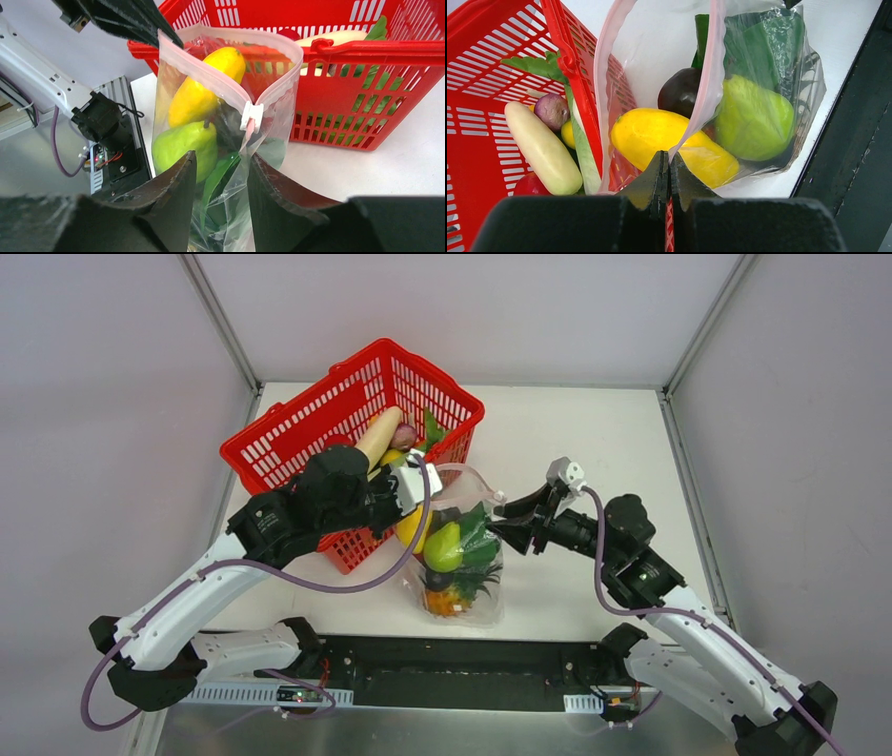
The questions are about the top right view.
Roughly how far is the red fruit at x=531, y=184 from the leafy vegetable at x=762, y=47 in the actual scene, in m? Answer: Looks like 0.423 metres.
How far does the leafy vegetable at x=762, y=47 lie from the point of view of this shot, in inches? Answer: Maybe 7.4 inches.
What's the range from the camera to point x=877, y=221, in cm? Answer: 34.1 centimetres or so.
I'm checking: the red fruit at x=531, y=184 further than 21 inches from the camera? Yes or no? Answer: no
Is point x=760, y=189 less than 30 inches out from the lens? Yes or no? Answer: yes
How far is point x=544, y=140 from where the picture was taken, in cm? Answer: Its depth is about 38.3 centimetres.
